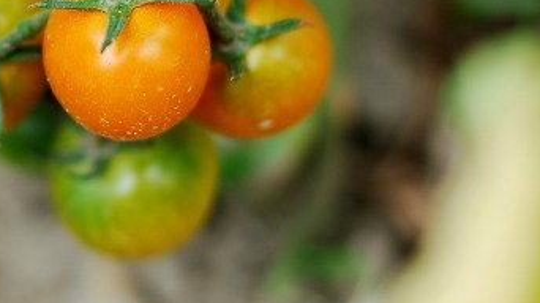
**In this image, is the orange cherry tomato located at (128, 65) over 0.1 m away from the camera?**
yes

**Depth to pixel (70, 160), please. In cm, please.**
Looks like 26.1 cm.

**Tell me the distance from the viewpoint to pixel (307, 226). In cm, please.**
34.9 cm.

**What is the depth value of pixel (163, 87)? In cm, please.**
It's 21.4 cm away.

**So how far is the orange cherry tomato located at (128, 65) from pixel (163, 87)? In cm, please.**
Around 0.6 cm.

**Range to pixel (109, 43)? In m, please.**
0.210 m or so.

